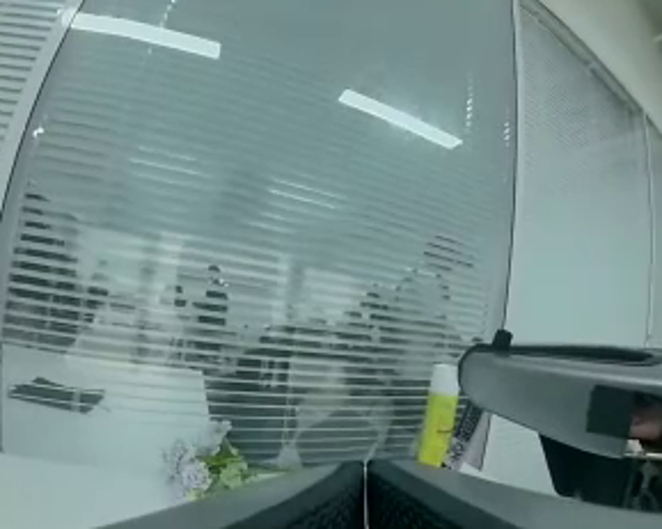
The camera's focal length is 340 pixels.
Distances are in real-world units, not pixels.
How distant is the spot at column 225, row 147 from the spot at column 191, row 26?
26 cm.
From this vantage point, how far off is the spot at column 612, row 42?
130 cm.
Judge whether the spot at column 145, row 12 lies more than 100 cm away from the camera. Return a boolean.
False
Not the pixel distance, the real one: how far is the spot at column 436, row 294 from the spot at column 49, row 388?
76 cm.
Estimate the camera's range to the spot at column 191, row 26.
58 cm.
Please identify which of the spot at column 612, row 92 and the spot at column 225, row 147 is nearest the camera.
The spot at column 225, row 147.
